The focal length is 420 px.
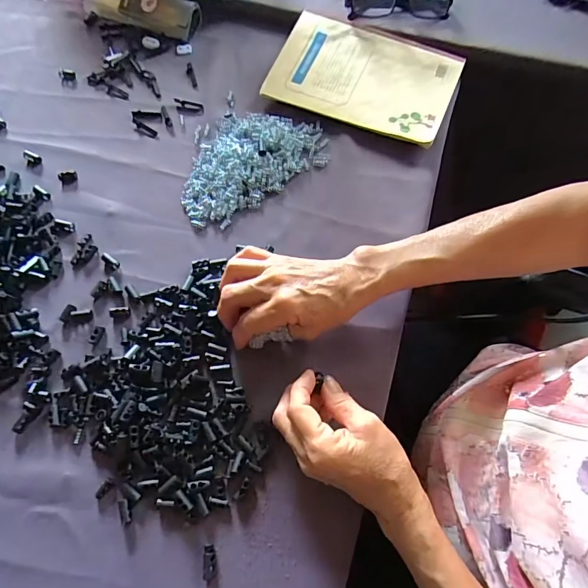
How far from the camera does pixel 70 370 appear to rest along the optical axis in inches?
14.88

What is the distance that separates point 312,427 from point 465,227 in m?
0.22

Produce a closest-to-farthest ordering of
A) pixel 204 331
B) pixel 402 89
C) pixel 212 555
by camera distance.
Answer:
pixel 212 555
pixel 204 331
pixel 402 89

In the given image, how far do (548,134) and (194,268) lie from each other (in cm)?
47.6

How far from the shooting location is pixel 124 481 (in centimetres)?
33.7

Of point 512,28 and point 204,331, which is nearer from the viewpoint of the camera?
point 204,331

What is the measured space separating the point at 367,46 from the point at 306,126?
14.1 centimetres

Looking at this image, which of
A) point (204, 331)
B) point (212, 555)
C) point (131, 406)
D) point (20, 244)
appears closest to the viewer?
point (212, 555)

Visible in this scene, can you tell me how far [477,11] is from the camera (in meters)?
0.56

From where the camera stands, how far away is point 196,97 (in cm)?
52.7

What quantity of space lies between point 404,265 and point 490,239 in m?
0.07

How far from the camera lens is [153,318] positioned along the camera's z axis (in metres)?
0.40

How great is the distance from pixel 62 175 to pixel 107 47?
203 mm

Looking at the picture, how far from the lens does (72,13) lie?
60.2cm

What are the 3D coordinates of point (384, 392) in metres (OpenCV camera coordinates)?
(0.080, 0.088, 0.364)

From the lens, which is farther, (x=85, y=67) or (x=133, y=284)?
(x=85, y=67)

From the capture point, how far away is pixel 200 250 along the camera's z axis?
43.2 centimetres

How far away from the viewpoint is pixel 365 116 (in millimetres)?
497

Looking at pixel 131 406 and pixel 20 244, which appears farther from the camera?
pixel 20 244

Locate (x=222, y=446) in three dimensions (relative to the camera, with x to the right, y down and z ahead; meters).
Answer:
(-0.060, 0.131, 0.348)

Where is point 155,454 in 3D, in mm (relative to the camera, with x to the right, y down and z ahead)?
(-115, 135, 340)

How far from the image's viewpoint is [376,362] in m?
0.38

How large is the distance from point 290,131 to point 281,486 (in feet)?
1.24
